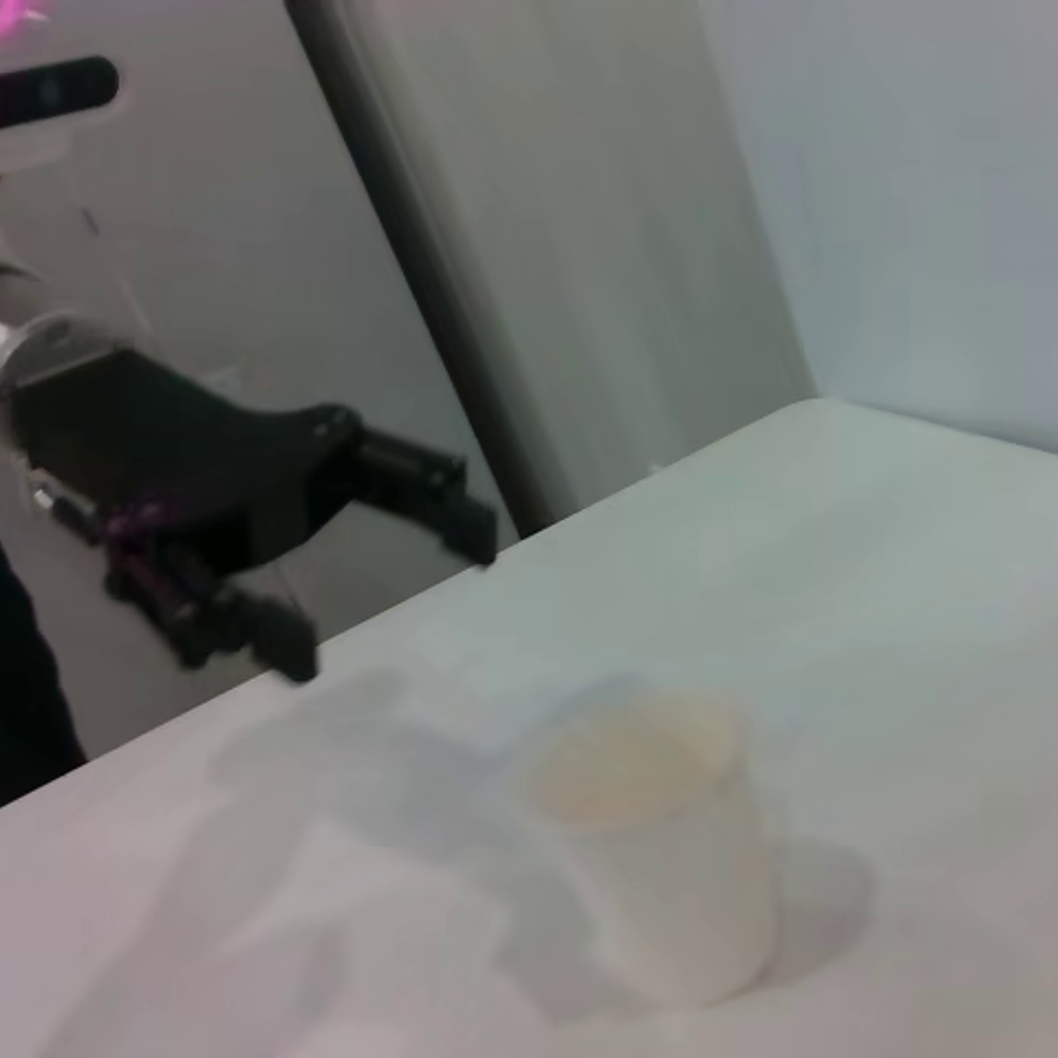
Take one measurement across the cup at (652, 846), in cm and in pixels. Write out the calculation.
Physical span ≈ 6.5 cm
Opposite edges: (562, 875), (760, 814)
Apparent span = sqrt((760 - 562)^2 + (875 - 814)^2) = 207 px
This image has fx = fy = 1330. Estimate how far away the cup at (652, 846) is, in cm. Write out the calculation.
Depth = focal length * physical span / apparent span = 1330 * 6.5 / 207 = 41.8 cm
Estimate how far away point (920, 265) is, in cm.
75.5
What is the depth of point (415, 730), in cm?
66.8
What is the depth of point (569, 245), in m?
1.41
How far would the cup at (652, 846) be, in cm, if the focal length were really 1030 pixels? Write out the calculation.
Depth = focal length * physical span / apparent span = 1030 * 6.5 / 207 = 32.3 cm
